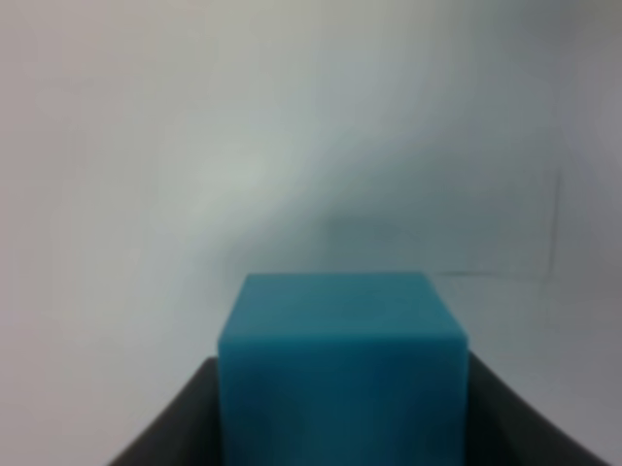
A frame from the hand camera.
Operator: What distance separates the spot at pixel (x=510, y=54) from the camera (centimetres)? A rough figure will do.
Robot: About 16 cm.
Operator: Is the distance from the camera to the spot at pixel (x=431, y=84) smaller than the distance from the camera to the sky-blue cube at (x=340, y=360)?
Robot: No
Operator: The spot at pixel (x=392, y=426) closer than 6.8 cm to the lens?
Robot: No
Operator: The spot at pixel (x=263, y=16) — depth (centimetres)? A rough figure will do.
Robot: The spot at pixel (x=263, y=16) sits about 16 cm away.
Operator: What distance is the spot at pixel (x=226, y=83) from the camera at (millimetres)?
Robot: Roughly 163 mm from the viewpoint.
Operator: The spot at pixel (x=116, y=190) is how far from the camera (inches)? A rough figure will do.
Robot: Its depth is about 7 in.
